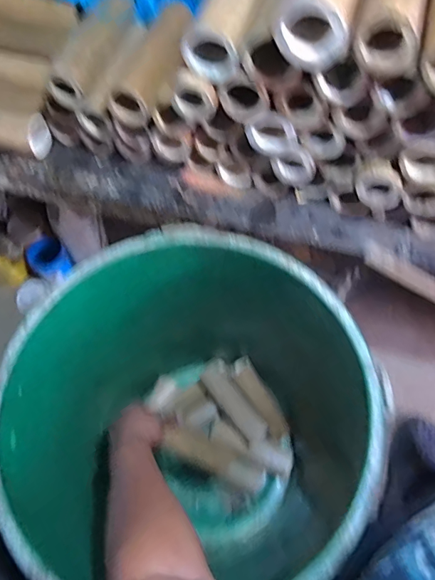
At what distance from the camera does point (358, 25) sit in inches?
14.93

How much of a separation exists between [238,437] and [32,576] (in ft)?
1.77

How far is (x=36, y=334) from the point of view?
58.0 cm

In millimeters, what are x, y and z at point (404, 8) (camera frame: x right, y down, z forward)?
(154, -232, 362)

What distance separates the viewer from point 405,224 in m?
0.61

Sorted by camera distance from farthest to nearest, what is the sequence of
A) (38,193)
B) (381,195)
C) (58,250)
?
(58,250) → (38,193) → (381,195)

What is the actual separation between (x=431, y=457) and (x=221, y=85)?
32.20 inches

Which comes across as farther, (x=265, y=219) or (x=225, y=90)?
(x=265, y=219)

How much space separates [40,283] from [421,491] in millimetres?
1020

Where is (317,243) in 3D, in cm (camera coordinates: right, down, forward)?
(13.7, -6.3, 60.3)

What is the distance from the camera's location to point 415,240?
0.60 metres

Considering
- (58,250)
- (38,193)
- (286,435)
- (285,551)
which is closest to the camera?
(38,193)

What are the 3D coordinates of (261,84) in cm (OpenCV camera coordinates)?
(4.6, -21.6, 46.3)

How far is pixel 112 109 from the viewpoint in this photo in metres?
0.55

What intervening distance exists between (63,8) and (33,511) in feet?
2.40

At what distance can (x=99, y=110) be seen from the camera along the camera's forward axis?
0.57 m

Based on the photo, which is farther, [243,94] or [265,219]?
[265,219]

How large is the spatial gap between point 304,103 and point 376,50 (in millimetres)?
96

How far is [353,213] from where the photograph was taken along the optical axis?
2.050 feet

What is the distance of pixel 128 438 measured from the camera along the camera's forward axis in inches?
21.56

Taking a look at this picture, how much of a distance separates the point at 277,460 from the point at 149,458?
47.2 cm

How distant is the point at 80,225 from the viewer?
1072mm

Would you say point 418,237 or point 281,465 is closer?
point 418,237
